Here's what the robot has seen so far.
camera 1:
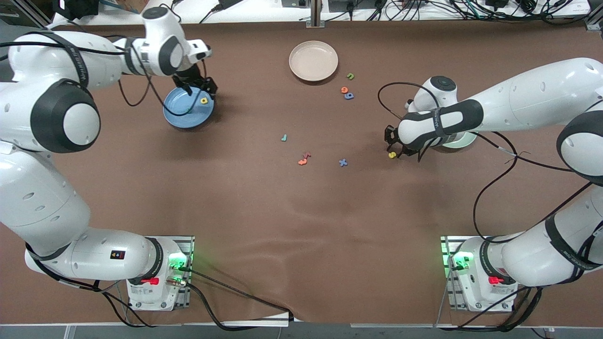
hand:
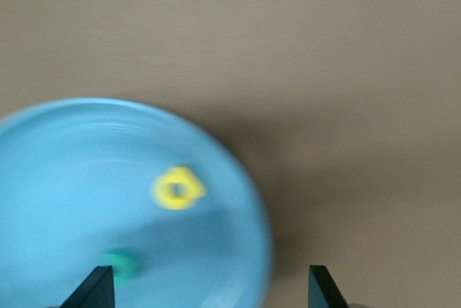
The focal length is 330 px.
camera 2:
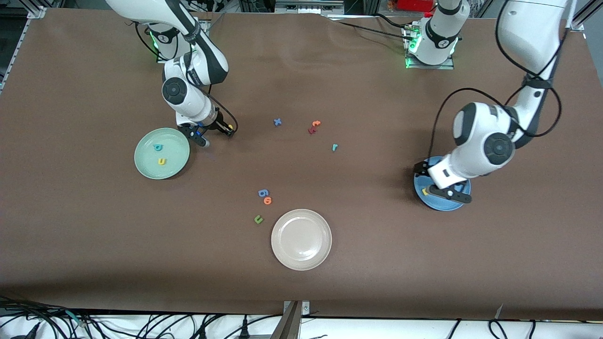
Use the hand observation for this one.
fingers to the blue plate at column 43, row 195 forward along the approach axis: 5 centimeters
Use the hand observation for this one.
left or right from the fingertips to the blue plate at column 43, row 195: Left
